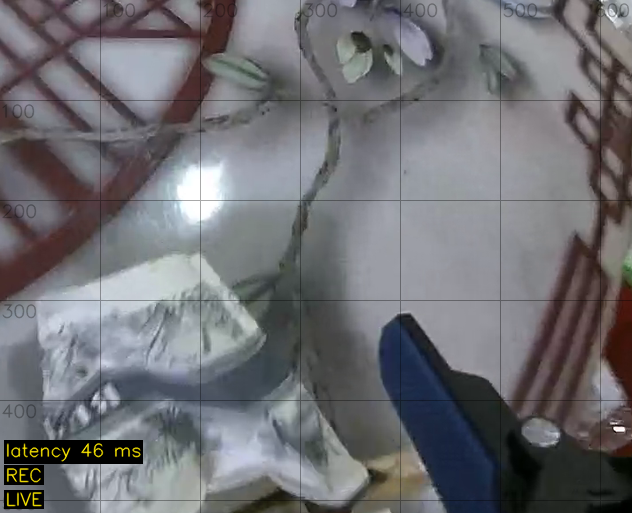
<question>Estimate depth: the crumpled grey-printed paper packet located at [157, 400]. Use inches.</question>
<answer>approximately 5.4 inches</answer>
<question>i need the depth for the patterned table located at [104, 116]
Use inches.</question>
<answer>approximately 7.2 inches</answer>
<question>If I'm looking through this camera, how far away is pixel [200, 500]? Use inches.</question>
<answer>approximately 5.6 inches</answer>
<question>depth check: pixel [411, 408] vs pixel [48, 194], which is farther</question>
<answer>pixel [48, 194]</answer>
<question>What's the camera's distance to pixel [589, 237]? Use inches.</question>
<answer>approximately 11.8 inches</answer>
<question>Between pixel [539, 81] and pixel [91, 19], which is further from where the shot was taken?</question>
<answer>pixel [539, 81]</answer>
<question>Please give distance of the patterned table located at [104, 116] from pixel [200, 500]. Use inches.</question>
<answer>approximately 5.3 inches</answer>
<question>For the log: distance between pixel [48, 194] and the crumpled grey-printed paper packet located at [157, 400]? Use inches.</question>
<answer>approximately 3.2 inches</answer>
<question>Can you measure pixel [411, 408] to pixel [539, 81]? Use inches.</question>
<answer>approximately 11.4 inches</answer>
